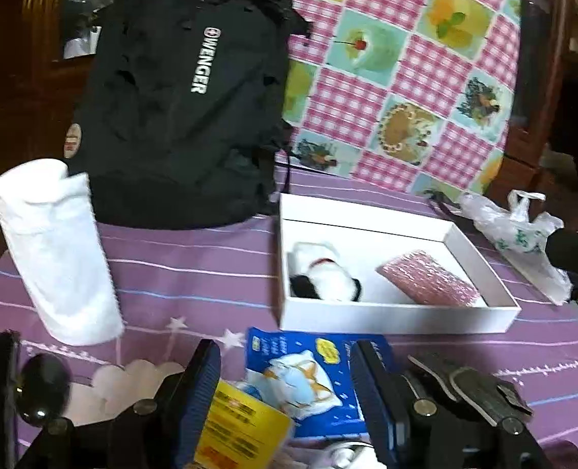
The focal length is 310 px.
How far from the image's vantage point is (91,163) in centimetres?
31.4

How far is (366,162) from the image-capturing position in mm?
581

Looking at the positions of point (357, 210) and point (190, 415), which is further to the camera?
point (357, 210)

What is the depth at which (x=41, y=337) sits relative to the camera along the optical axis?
198 millimetres

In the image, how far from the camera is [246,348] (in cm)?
23.6

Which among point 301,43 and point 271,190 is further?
point 301,43

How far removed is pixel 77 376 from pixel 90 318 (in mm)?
47

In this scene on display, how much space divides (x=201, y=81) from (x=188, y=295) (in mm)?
260

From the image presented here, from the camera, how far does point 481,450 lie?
0.173 feet

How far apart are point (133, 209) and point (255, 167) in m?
0.163

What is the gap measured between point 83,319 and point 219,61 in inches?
13.26

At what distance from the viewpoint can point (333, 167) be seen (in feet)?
1.949

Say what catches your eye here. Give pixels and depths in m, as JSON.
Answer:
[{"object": "white paper towel roll", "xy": [57, 251], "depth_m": 0.163}]

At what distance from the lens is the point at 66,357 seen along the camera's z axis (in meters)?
0.191

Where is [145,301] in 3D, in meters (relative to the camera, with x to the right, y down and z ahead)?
(-0.132, 0.059, 0.261)

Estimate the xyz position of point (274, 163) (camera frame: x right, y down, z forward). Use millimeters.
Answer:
(-20, -96, 419)

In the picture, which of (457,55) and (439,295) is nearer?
(439,295)

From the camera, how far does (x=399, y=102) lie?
0.502m
